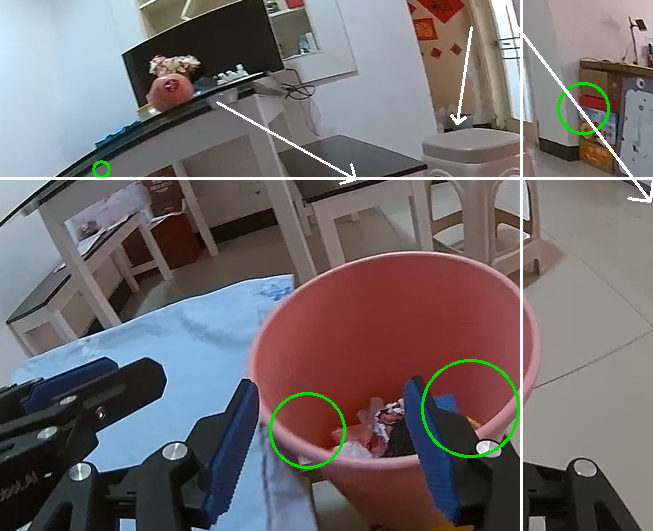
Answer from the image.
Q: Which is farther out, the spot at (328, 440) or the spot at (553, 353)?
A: spot at (553, 353)
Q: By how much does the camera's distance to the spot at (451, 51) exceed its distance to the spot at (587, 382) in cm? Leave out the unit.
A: 190.4
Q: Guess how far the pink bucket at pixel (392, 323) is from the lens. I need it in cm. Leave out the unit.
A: 33.8
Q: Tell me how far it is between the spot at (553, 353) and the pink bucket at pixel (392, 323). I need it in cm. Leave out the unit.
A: 68.2
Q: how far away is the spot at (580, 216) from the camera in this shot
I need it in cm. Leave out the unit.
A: 124.7
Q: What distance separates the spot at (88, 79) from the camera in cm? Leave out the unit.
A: 140.9
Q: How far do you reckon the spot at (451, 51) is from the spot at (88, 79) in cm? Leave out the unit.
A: 286.6
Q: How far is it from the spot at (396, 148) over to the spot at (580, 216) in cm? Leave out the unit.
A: 105.1
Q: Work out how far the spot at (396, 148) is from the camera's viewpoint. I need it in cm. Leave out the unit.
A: 181.8
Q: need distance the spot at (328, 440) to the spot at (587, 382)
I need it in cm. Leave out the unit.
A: 72.6
